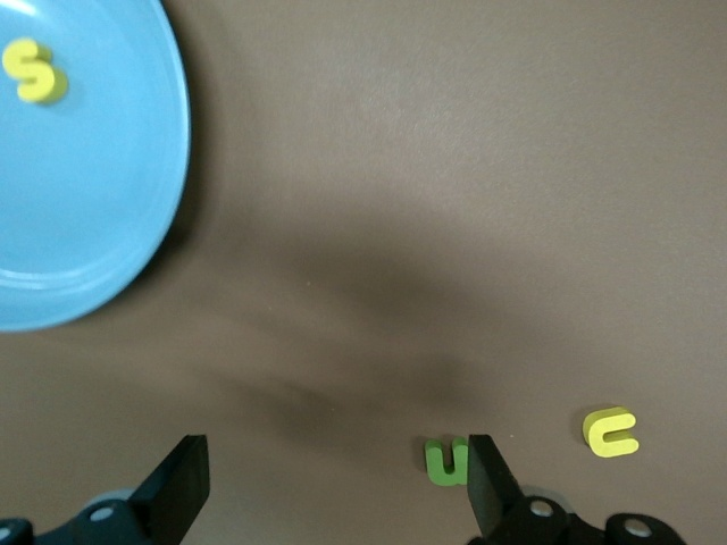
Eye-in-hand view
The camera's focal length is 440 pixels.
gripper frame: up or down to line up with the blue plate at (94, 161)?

In the gripper's own frame, pointing straight at the blue plate at (94, 161) requires the gripper to move up.

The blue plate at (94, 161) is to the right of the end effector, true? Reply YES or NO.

NO

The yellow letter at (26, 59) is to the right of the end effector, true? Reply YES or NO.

NO

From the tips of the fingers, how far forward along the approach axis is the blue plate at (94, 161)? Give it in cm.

4.9 cm more.

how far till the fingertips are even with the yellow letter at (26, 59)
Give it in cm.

That'd be 4.1 cm.

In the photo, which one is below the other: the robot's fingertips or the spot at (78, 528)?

The spot at (78, 528) appears below the robot's fingertips in the photo.

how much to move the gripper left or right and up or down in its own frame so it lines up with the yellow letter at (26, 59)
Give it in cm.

Go 13.9 cm to the left and 15.5 cm up.

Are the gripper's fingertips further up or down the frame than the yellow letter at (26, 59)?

In the frame, the gripper's fingertips appear further down.

